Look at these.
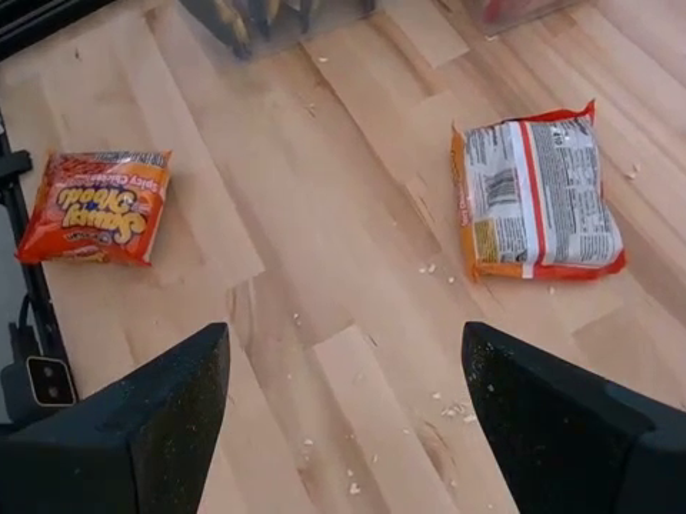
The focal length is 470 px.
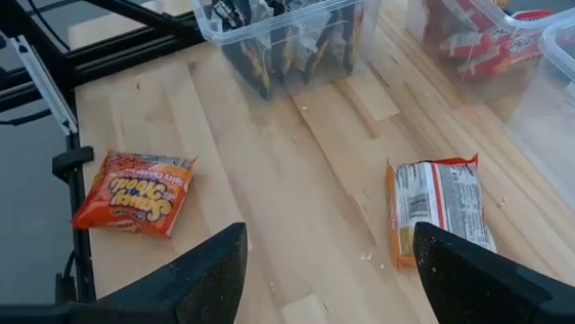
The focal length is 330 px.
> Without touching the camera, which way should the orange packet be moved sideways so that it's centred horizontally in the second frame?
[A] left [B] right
B
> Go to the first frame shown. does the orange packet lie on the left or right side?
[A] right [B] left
B
